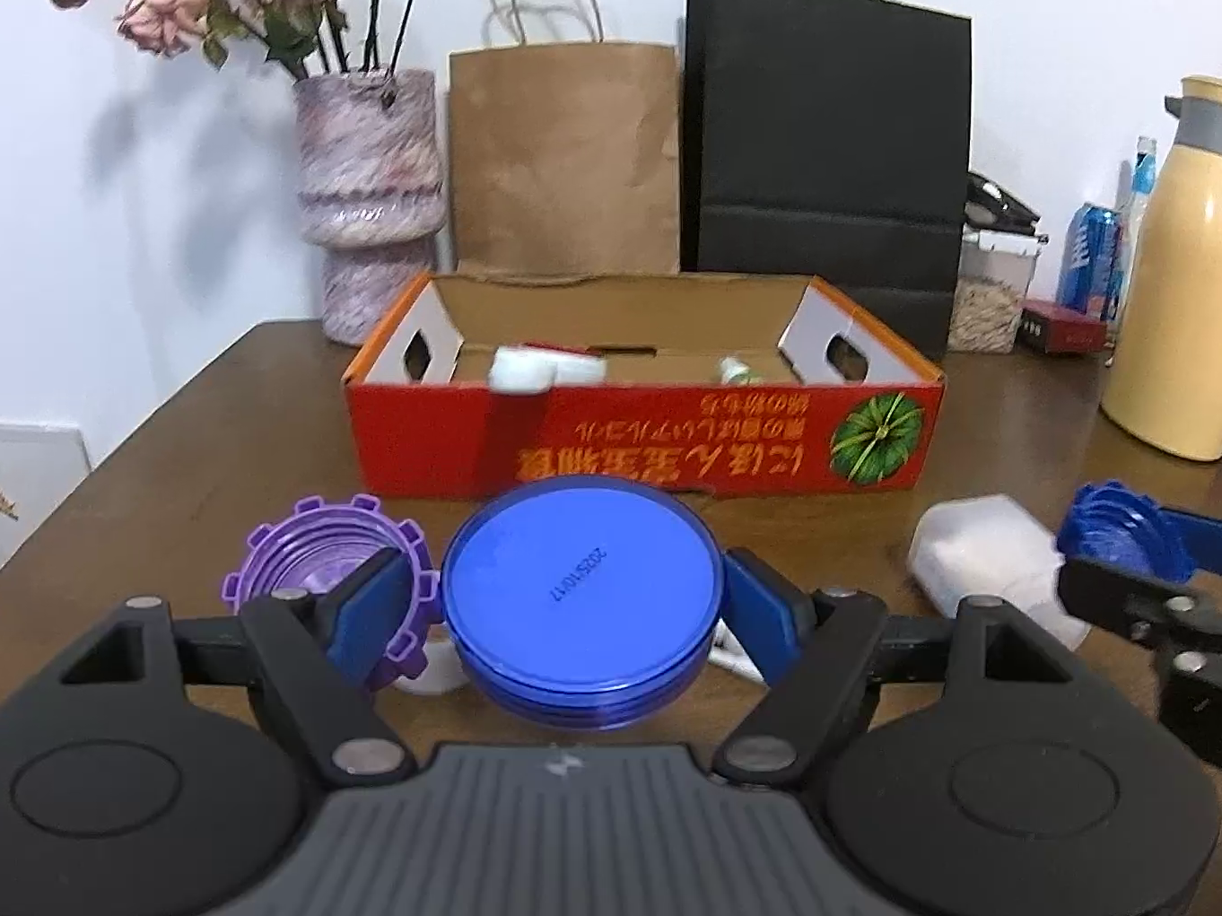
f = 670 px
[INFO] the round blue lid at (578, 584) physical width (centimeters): 6.0
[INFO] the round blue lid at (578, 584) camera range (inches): 5.5
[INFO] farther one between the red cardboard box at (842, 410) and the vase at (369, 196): vase
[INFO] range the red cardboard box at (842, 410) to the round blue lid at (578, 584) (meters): 0.243
